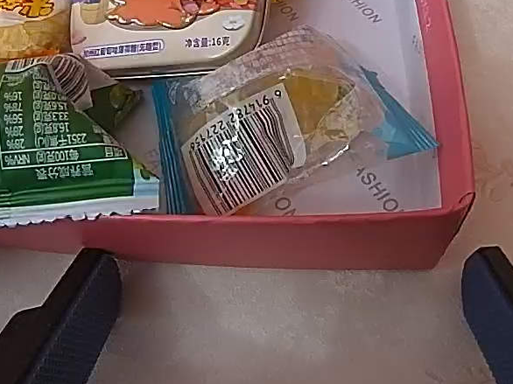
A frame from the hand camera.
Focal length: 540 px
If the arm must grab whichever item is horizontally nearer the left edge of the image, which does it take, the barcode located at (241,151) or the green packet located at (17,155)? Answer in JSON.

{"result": "the green packet"}

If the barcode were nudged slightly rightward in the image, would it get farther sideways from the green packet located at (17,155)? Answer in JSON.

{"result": "yes"}

